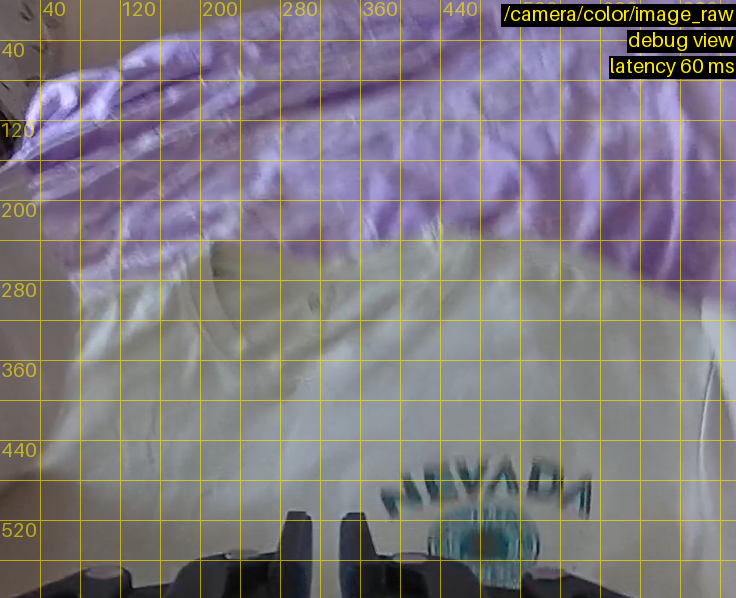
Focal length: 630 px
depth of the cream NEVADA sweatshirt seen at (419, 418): 314 mm
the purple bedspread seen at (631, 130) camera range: 499 mm
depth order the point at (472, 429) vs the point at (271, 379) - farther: the point at (271, 379)
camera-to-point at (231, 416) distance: 344 mm
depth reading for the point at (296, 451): 314 mm
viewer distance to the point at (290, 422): 333 mm
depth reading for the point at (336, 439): 316 mm
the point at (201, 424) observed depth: 342 mm
